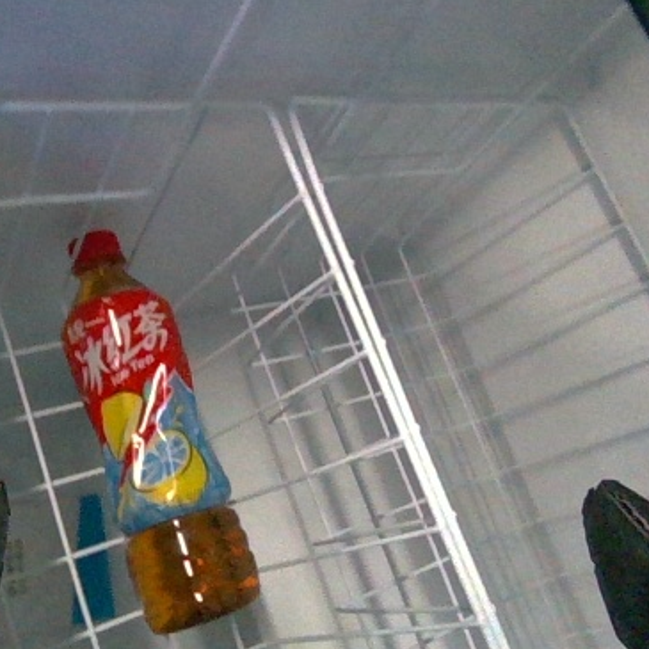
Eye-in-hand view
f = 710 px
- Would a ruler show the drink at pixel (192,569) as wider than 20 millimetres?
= yep
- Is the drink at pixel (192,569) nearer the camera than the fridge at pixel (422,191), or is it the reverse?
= drink
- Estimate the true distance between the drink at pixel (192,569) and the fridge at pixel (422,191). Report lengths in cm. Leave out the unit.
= 32.1
